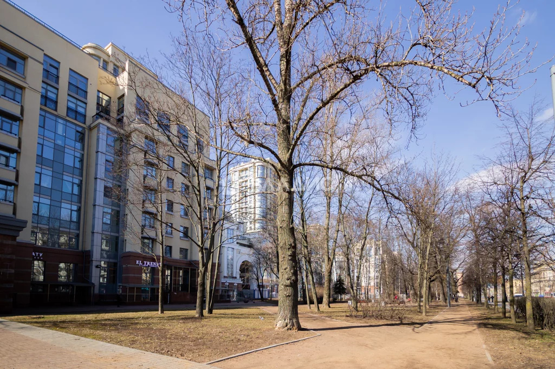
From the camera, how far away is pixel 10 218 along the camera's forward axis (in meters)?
23.3

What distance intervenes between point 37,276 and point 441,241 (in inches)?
1415

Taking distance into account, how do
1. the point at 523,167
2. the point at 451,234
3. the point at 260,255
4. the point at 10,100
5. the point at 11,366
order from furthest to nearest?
1. the point at 260,255
2. the point at 451,234
3. the point at 10,100
4. the point at 523,167
5. the point at 11,366

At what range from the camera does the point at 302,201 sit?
2525cm

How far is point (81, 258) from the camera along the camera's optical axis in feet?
119

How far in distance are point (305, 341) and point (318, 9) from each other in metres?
9.38

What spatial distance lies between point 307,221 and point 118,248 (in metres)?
21.6

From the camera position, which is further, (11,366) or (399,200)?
(399,200)

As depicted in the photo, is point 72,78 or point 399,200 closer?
point 399,200

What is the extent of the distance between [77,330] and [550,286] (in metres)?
41.9

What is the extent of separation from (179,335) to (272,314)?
434 inches

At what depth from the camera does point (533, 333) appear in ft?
53.1

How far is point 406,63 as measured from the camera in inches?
380

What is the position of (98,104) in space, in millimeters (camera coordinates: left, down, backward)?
(19989, -8981, -41625)

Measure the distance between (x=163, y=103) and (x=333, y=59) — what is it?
1054cm

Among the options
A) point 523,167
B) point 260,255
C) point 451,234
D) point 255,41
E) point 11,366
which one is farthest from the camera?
point 260,255

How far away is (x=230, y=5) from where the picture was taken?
33.4ft

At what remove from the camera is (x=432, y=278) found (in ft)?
117

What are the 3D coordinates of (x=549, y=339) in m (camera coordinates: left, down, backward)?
(-10.46, 5.98, -14.36)

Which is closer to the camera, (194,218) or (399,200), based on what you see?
(399,200)

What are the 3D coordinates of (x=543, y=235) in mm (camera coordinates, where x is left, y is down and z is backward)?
(-11605, 2231, -16250)

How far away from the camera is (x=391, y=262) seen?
48.1 meters

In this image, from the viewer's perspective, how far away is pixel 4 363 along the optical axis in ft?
23.4
